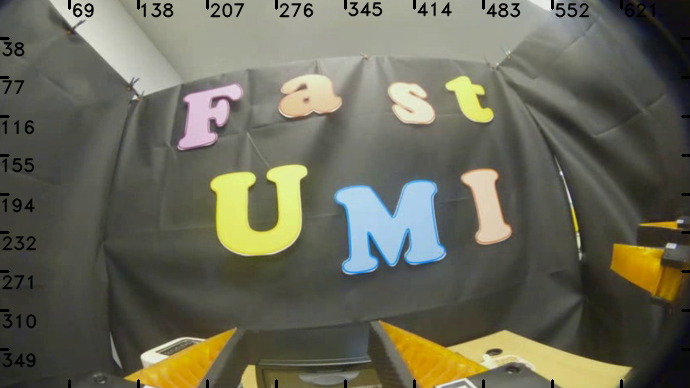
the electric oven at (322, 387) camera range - 401 mm.
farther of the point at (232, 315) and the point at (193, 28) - The point at (193, 28).
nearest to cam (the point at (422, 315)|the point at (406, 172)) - The point at (422, 315).
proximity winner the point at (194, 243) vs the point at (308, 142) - The point at (194, 243).
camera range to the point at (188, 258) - 766 mm.
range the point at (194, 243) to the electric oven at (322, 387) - 674 mm.
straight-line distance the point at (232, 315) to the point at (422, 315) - 650 mm.
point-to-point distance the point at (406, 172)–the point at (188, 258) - 849 mm.
